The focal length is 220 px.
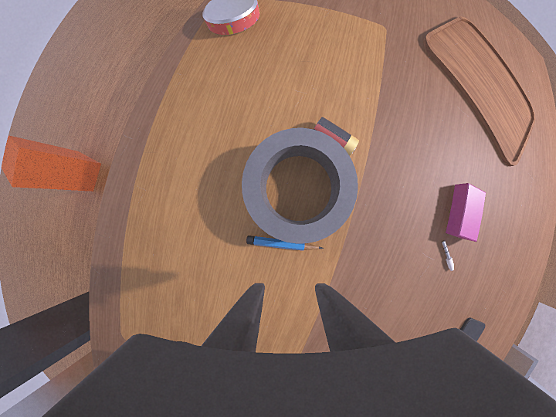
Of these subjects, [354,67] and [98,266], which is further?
[98,266]

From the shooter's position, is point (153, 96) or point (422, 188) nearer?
point (422, 188)

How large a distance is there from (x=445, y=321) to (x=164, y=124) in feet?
1.693

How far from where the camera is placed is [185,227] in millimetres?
262

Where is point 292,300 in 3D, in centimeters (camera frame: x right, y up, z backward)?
(1.8, -11.4, -25.5)

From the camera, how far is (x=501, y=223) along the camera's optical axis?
230 millimetres

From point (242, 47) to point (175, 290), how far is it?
35.7 centimetres

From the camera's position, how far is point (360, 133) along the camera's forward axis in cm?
24.6

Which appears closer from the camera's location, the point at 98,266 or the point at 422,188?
the point at 422,188

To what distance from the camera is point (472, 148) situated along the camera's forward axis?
0.234 metres

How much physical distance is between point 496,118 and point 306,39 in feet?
1.161

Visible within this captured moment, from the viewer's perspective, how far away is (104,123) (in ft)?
3.859

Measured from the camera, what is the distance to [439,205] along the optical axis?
240 millimetres

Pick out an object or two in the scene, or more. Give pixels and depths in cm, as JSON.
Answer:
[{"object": "battery", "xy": [337, 134], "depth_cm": 22.3}, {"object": "tray", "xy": [483, 86], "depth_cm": 22.4}, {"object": "plug", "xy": [448, 256], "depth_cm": 23.3}, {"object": "block", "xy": [466, 211], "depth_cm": 20.8}, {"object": "pencil", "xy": [279, 243], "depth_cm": 24.5}, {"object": "can", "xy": [231, 15], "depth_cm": 21.9}]

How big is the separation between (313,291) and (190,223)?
17.5cm

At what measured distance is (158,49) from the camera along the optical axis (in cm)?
114.0

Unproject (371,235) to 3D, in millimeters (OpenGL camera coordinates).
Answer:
(114, -33, -248)

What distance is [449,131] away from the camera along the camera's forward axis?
0.236 m
